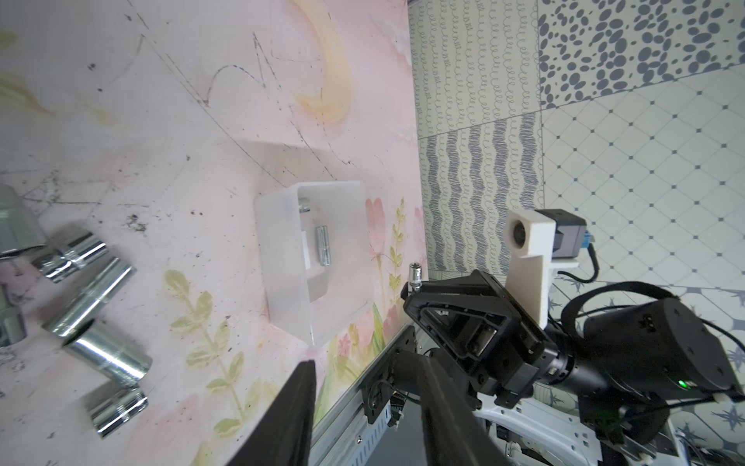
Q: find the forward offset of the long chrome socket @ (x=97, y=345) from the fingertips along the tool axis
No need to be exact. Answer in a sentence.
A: The approach depth from the fingertips to the long chrome socket @ (x=97, y=345) is about 5 cm.
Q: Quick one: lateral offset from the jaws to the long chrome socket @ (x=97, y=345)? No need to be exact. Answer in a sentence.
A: The sideways correction needed to align the end effector with the long chrome socket @ (x=97, y=345) is 17 cm left.
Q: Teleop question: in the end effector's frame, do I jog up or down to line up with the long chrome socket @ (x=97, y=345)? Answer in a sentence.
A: In the gripper frame, pointing straight at the long chrome socket @ (x=97, y=345) requires the gripper to move down.
